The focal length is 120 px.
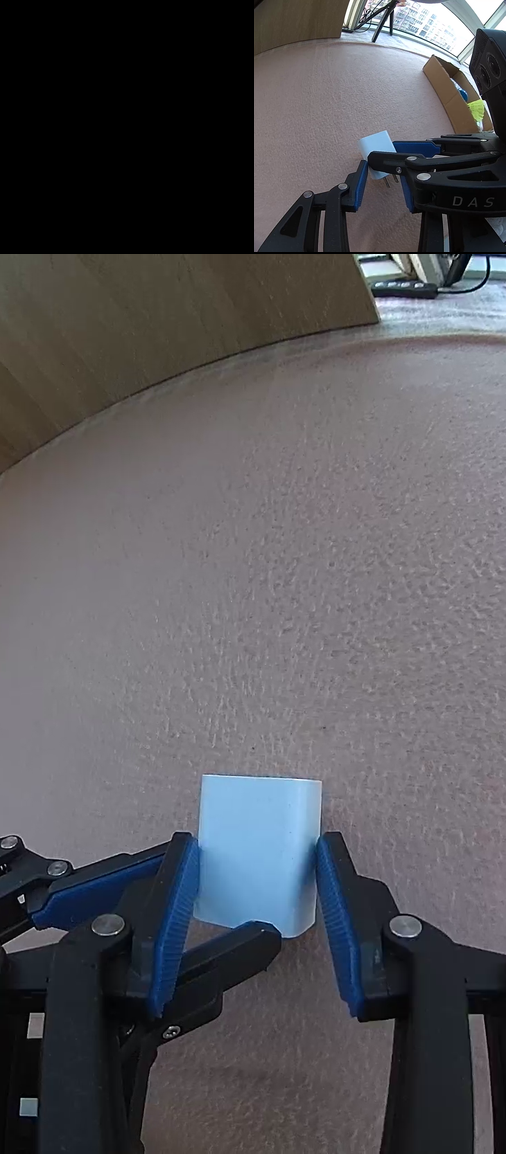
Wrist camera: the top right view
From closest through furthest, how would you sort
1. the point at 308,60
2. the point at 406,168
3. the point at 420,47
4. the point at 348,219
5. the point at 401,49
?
the point at 406,168 < the point at 348,219 < the point at 308,60 < the point at 401,49 < the point at 420,47

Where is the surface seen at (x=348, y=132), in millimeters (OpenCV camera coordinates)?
(-44, 10, 166)

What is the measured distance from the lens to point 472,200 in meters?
0.04

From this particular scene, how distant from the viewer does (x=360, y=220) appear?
0.11 m

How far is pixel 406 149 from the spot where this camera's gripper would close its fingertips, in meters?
0.03

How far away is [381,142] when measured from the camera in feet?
0.41

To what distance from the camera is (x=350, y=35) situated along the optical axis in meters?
0.34

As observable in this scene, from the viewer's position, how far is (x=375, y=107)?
203mm

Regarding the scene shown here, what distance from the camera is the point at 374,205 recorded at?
128 millimetres

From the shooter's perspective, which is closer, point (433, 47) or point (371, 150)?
point (371, 150)

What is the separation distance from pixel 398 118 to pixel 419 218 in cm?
16.9

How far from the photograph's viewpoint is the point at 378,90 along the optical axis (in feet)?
0.74

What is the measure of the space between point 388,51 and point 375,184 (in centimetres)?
37.9

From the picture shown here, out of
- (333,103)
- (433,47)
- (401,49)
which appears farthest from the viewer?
(433,47)

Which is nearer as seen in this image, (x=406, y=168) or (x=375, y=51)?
(x=406, y=168)

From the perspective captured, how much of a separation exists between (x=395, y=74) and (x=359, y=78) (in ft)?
0.31

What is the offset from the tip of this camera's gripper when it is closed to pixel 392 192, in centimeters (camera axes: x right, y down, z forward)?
(1.3, 4.9, 1.5)

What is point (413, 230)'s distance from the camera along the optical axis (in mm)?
120

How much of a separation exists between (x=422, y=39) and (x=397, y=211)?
876mm

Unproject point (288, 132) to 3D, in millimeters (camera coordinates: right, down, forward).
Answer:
(-131, 8, 134)

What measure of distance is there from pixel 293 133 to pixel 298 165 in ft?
0.15

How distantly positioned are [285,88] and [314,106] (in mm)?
82

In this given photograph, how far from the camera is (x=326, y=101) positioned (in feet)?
0.58

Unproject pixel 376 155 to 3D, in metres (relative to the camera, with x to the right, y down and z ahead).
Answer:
(-0.003, 0.026, 0.102)

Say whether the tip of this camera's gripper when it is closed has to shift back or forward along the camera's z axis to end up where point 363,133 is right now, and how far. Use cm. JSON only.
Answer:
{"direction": "forward", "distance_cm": 4.4}

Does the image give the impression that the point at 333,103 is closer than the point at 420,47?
Yes

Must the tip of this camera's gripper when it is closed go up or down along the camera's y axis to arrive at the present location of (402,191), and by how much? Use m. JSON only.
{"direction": "down", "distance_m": 0.051}
